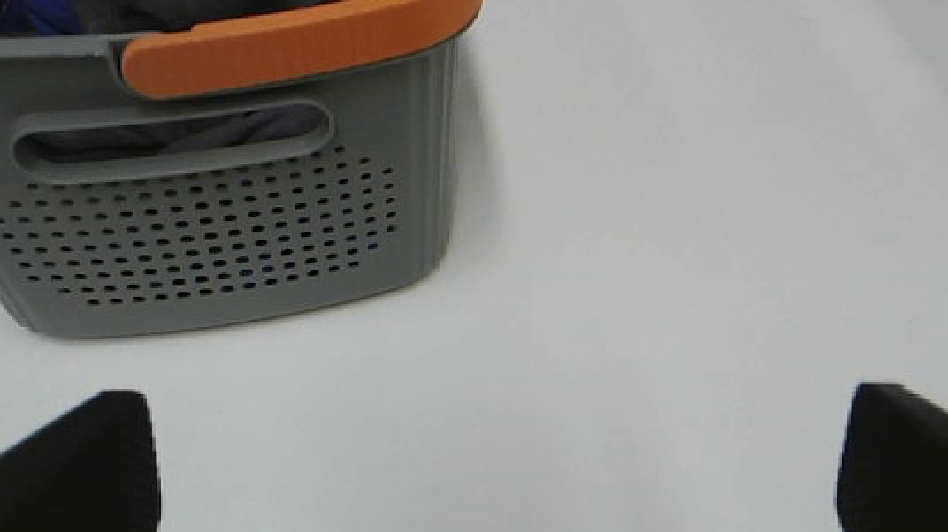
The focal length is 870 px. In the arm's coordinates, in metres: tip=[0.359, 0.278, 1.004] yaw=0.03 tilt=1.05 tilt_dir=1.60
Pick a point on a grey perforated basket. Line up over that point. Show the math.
Grey perforated basket: pixel (204, 232)
Going straight down, the gripper lands: below the image
Error right in the image ≈ -0.124 m
Error up in the image ≈ 0.193 m
Image right, in the arm's axes = (cos(yaw), sin(yaw)) = (cos(0.03), sin(0.03)) = (1.000, 0.030)
Image up, in the arm's axes = (-sin(yaw), cos(yaw)) = (-0.030, 1.000)
Move = error right · image right + error up · image up = -0.124 · (1.000, 0.030) + 0.193 · (-0.030, 1.000) = (-0.130, 0.189) m
New position = tip + move = (0.359, 0.278) + (-0.130, 0.189) = (0.229, 0.467) m
Distance to move = √((-0.130)² + 0.189²) = 0.229 m
Lined up before moving (within 0.02 m)? 0.229 ≥ 0.02, so no
